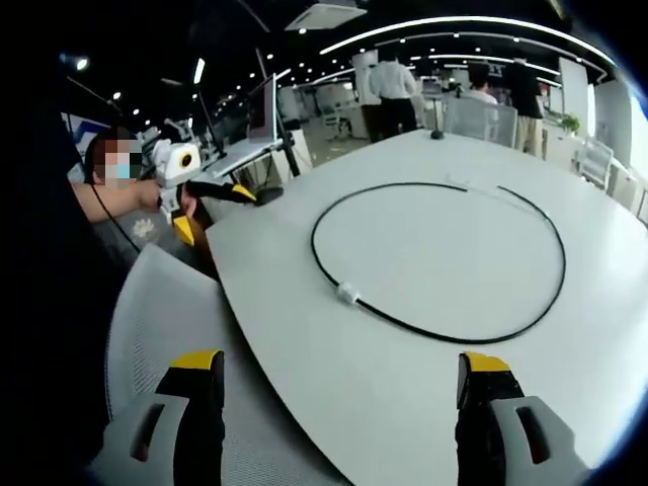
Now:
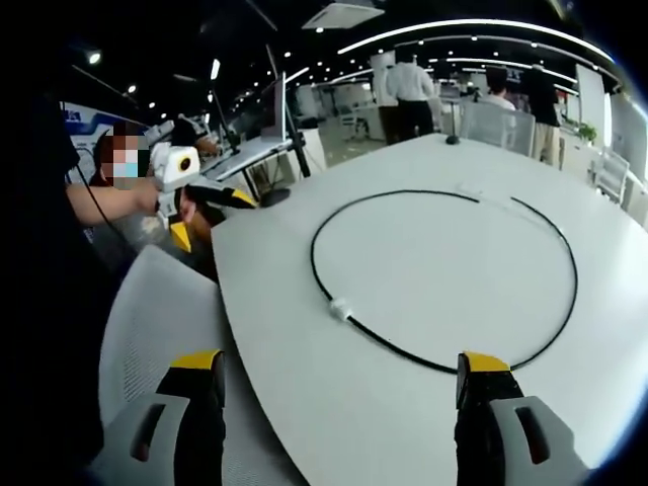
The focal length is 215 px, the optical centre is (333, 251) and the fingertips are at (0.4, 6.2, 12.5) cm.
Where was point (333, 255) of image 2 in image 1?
[333, 245]
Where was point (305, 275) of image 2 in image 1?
[308, 265]
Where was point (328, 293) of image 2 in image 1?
[333, 279]
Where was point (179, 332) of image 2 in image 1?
[185, 330]
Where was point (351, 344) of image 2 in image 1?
[360, 325]
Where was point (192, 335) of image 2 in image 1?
[196, 332]
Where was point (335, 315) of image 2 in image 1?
[342, 299]
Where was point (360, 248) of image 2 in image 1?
[359, 237]
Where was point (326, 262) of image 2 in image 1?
[328, 252]
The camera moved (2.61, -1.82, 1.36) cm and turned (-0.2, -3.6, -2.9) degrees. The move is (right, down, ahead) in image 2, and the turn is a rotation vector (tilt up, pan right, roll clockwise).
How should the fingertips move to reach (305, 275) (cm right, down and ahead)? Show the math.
In image 1: (308, 265)
Lens distortion: small
With the camera's turn undone = (308, 265) rotated by (0.2, 3.6, 2.9) degrees = (321, 263)
Disparity in x = 321 − 305 = 16 px
Pixels from centre = 321 − 333 = -12 px
Depth = (focal length × move right − pixels from centre × move ahead) / disparity = (215 × 2.61 − (-12) × 1.36) / 16 = (561.15 − (-16.32)) / 16 = 577.47 / 16 = 36.1 cm
Right of the camera ≈ -4.7 cm
Down from the camera ≈ 4.2 cm
From the fingertips = (right, down, depth) − fingertips = (-4.7, 4.2, 36.1) − (0.4, 6.2, 12.5) = (-5.1, -2.0, 23.6) cm
Would closing now pinch that exact spot? no
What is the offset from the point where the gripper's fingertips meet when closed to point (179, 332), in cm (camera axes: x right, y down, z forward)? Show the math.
In image 1: (185, 330)
Lens distortion: too large to triangulate
Depth by eye ≈ 24.3 cm
Right of the camera ≈ -22.9 cm
Down from the camera ≈ 12.2 cm
From the fingertips = (right, down, depth) − fingertips = (-22.9, 12.2, 24.3) − (0.4, 6.2, 12.5) = (-23.3, 6.0, 11.8) cm
Would closing now pinch that exact spot? no
